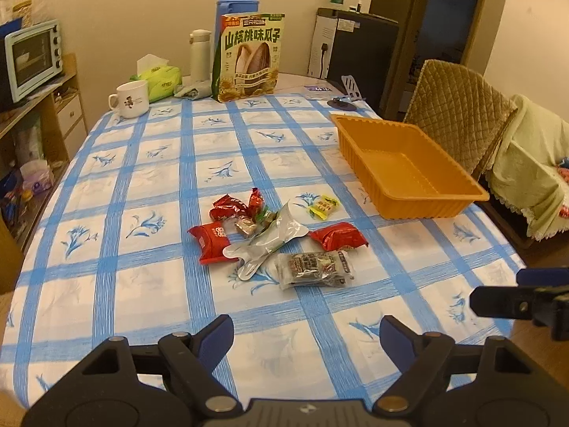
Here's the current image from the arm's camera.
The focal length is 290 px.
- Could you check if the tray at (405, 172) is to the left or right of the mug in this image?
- Right
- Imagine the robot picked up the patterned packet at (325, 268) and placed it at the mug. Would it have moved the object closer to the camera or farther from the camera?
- Farther
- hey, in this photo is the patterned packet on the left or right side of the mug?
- Right
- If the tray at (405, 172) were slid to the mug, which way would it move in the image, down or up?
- Up
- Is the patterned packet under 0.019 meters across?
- No
